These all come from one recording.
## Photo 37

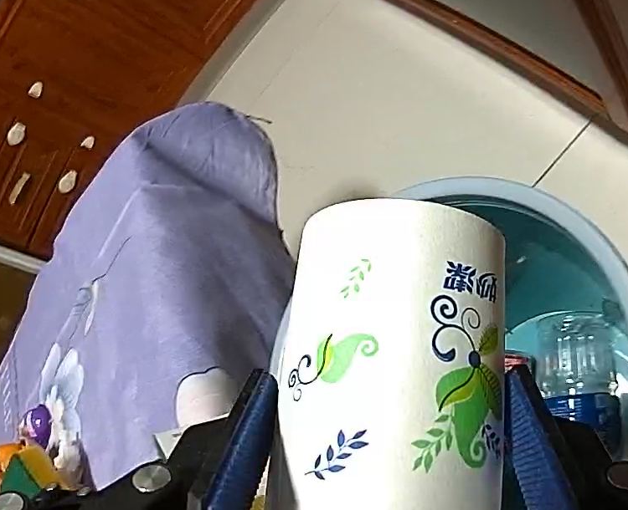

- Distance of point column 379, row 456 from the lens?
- roughly 9.0 cm
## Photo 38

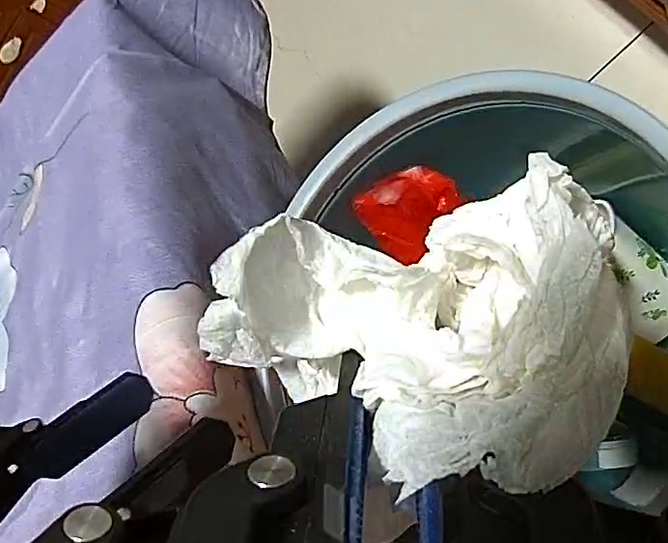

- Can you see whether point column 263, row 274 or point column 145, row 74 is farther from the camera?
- point column 145, row 74
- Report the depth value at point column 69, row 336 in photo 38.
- roughly 32.0 cm
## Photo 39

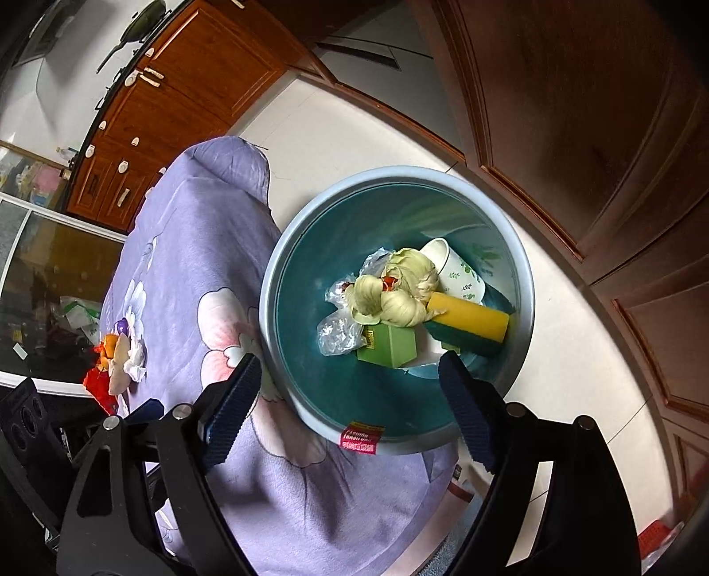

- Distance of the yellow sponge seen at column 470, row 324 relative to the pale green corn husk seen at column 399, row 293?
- roughly 6.2 cm
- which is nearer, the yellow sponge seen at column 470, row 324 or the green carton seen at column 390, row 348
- the yellow sponge
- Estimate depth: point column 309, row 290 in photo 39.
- roughly 29.5 cm
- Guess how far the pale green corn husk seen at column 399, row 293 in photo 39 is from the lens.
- roughly 20.6 cm
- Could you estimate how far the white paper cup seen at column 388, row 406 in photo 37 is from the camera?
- roughly 9.2 cm
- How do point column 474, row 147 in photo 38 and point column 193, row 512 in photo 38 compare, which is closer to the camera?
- point column 193, row 512 in photo 38
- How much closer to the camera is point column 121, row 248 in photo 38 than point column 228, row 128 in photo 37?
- 28.1 cm
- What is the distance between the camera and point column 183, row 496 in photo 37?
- roughly 7.7 cm
